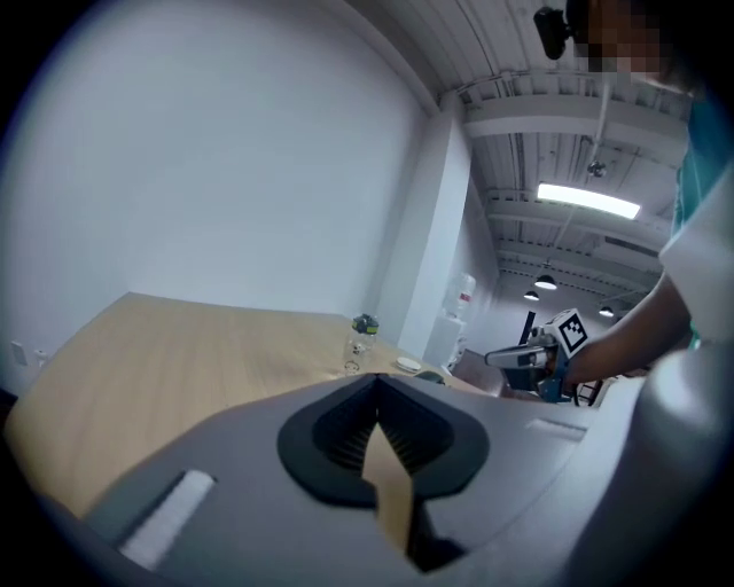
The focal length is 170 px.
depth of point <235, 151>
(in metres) 0.430 m
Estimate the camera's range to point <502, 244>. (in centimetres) 345.7 cm
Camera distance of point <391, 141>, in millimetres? 893 mm
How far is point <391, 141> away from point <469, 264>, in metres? 2.073 m
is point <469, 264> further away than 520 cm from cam No
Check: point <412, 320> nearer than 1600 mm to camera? Yes
